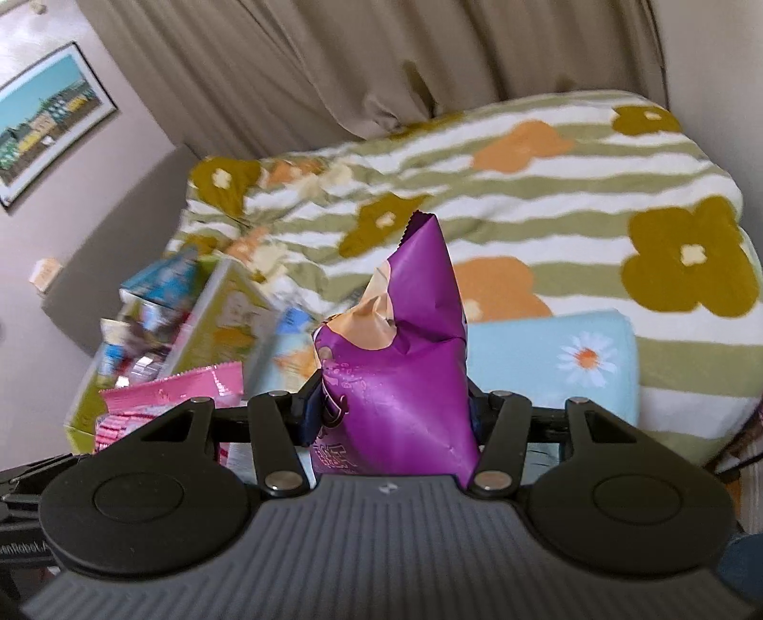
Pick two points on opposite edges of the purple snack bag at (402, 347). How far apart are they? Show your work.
Physical span: about 5.1 cm
Edges: (315, 345), (466, 349)
Span in the image = sqrt((466 - 315)^2 + (349 - 345)^2) = 151 px
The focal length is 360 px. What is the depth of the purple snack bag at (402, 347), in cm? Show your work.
Distance = focal length * physical span / span in the image = 360 * 5.1 / 151 = 12.2 cm
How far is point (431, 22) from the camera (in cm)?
92.3
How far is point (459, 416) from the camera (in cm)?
9.7
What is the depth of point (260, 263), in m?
0.993
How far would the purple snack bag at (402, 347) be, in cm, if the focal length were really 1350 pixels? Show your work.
Distance = focal length * physical span / span in the image = 1350 * 5.1 / 151 = 45.6 cm
